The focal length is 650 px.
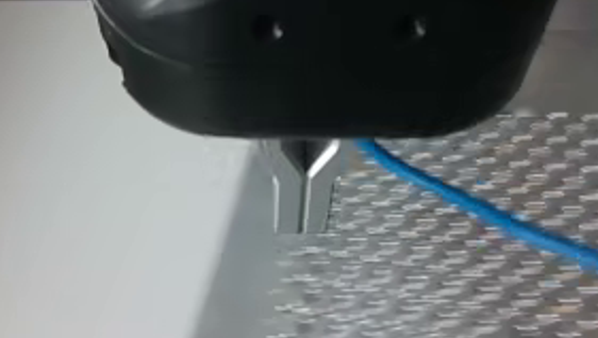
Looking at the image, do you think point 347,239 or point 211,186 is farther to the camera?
point 211,186

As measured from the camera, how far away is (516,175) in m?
0.414

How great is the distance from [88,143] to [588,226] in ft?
1.219

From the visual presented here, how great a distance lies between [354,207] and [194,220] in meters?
0.114

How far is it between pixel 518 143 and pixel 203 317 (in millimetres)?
231

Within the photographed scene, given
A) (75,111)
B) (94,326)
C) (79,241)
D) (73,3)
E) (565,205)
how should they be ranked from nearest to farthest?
(565,205) < (94,326) < (79,241) < (75,111) < (73,3)

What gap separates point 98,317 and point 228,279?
0.095 metres

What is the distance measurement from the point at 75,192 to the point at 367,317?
254mm

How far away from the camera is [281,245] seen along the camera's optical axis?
1.395ft

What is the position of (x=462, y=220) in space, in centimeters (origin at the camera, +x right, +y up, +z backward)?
(10.0, -3.2, -40.5)

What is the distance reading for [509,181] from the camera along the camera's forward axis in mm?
412

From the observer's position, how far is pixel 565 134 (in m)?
0.422

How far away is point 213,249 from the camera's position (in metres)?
0.439

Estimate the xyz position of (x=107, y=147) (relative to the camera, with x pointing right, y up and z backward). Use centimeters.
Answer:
(-15.5, 1.7, -51.6)

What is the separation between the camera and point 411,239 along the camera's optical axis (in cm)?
40.6

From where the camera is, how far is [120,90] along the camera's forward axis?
0.552 meters

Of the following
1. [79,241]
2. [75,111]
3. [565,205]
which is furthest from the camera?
[75,111]

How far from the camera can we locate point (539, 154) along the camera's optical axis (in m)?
0.418

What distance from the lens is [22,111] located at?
566mm

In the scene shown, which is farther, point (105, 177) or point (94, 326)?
point (105, 177)

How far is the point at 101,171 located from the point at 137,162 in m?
0.031

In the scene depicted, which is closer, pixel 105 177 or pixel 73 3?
pixel 105 177

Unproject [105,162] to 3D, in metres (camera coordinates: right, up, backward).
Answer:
(-0.155, 0.005, -0.508)
